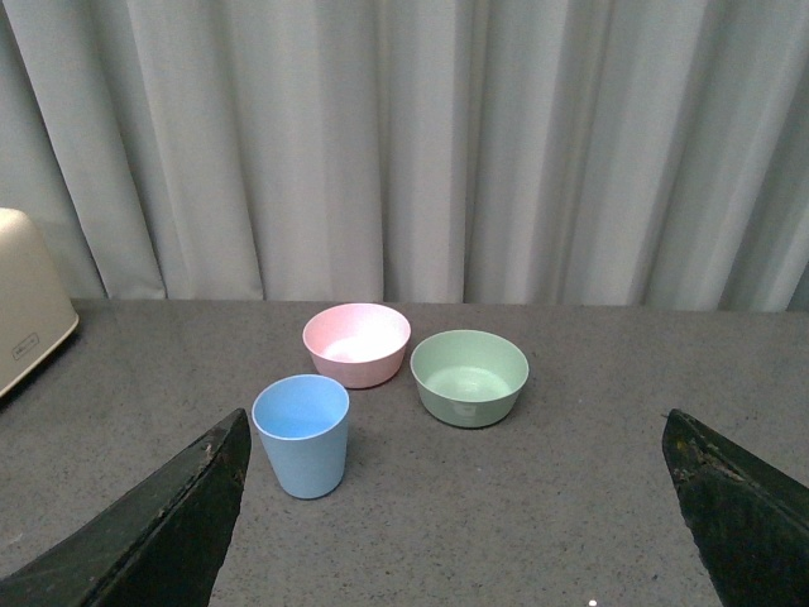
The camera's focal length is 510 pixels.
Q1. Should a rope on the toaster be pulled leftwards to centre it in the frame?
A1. no

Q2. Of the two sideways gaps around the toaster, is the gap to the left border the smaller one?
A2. yes

